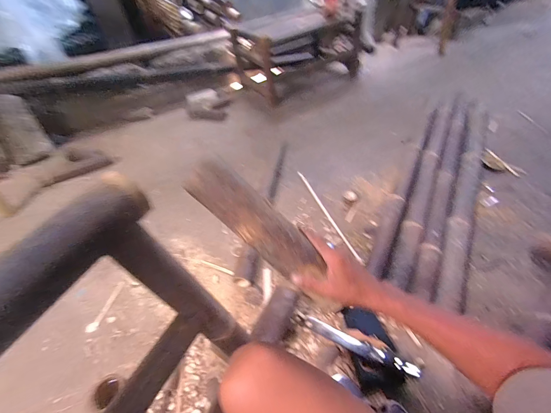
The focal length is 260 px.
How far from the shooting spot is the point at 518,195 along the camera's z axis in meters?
1.09

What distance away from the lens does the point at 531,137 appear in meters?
1.39

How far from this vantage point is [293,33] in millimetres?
1713

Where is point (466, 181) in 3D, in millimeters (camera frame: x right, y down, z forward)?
(808, -106, 1121)

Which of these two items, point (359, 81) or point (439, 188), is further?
point (359, 81)

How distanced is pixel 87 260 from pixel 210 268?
633 mm

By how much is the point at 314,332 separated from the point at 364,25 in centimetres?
248.3

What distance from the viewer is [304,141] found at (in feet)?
4.99

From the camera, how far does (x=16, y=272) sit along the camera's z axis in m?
0.30

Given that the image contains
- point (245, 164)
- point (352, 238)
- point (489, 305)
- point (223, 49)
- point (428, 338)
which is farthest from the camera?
point (223, 49)

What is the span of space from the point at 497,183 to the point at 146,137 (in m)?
1.95

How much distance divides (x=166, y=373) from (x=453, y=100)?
191.2 cm

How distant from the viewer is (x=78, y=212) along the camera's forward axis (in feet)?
1.16

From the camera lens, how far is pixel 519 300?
794mm

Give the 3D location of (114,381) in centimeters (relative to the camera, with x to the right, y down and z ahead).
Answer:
(-37.7, 40.9, 61.9)

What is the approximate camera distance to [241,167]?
1421 millimetres

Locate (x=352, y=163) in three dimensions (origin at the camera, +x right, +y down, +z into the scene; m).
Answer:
(0.392, -0.217, 1.349)

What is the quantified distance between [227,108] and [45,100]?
1.16m

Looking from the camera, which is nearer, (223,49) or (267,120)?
(267,120)

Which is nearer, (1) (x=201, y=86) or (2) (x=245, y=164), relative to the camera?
(2) (x=245, y=164)

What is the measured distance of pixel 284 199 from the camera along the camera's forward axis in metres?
1.21

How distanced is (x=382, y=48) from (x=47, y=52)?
2.65 metres

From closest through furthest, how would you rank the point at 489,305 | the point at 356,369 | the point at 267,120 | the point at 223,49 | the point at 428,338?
1. the point at 428,338
2. the point at 356,369
3. the point at 489,305
4. the point at 267,120
5. the point at 223,49
